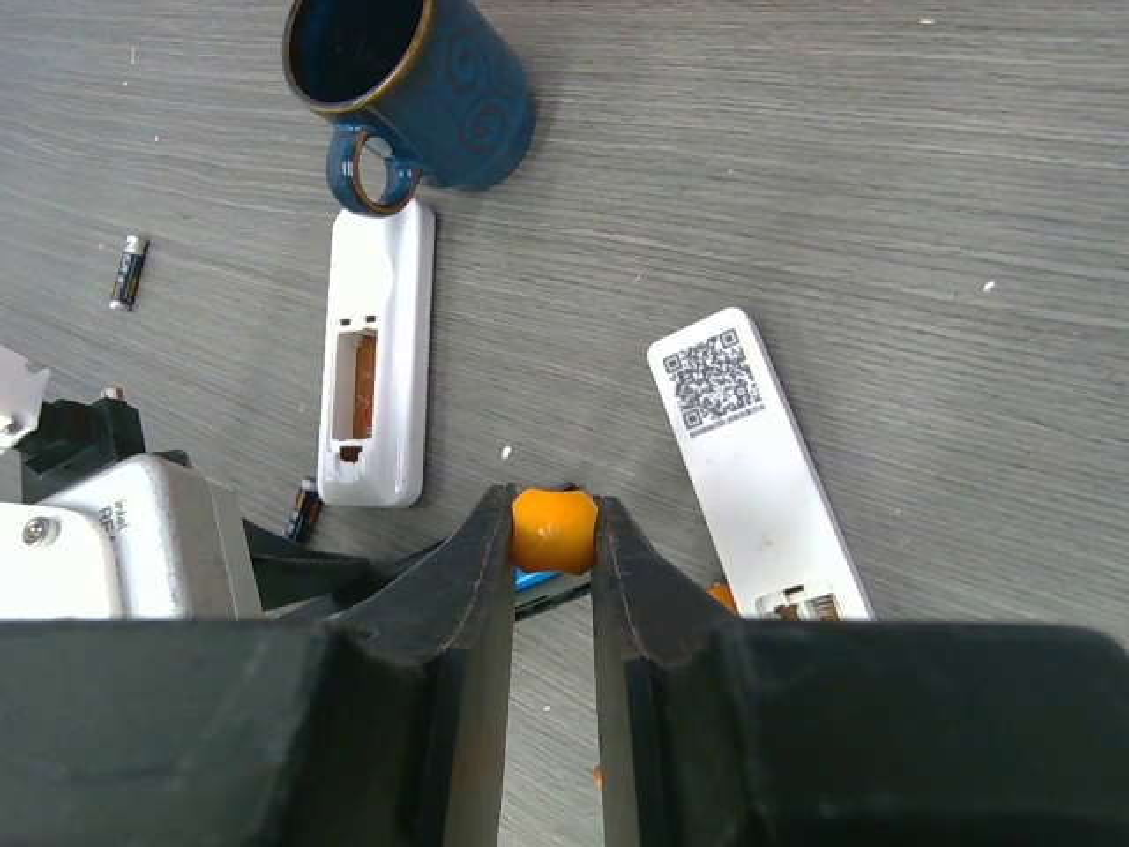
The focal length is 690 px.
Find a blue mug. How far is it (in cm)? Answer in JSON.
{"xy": [415, 80], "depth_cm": 21.7}
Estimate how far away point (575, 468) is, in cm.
25.9
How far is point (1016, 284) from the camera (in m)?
0.20
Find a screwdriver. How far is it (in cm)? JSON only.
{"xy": [554, 533], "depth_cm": 12.5}
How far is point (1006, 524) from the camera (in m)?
0.20
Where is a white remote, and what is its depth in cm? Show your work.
Location: (380, 352)
Edge pixels: (326, 350), (429, 356)
Apparent span = sqrt((429 - 326)**2 + (356 - 350)**2) = 103 px
Actual span ~ 4.5 cm
Depth = focal length * actual span / apparent span = 690 * 4.5 / 103 = 30.1 cm
